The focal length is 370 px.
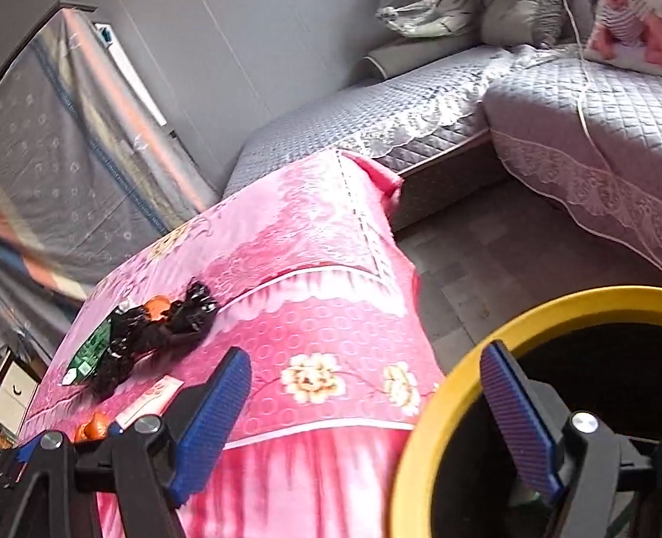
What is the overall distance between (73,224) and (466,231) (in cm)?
180.5

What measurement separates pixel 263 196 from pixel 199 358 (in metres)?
0.334

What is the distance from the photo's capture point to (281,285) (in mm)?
384

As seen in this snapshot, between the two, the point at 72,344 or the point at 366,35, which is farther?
the point at 366,35

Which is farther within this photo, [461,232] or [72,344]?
[461,232]

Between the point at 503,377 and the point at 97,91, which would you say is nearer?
the point at 503,377

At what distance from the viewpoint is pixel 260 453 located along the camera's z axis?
0.232m

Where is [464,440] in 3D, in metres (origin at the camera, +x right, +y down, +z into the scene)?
(0.091, 0.122, 0.224)

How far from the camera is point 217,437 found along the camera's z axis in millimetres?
93

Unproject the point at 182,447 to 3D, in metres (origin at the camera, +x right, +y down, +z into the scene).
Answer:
(-0.036, 0.042, 0.075)

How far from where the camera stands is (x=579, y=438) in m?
0.062

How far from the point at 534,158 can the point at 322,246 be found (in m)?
0.729

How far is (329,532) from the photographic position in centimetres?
17.6

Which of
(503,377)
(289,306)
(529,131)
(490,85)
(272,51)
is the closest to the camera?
(503,377)

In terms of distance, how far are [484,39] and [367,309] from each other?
5.598 ft

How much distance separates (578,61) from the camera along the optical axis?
2.634 feet

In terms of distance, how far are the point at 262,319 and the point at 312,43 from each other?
1.857 meters

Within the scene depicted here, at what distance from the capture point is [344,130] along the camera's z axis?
115.0 cm

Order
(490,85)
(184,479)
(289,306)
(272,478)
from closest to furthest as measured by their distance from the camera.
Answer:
(184,479)
(272,478)
(289,306)
(490,85)

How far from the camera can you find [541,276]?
88.7 centimetres

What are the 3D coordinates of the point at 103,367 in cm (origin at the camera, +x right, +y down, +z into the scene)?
(-30.6, 13.3, 40.6)

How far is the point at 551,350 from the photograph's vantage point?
0.231 meters

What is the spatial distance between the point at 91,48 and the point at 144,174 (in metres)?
0.674
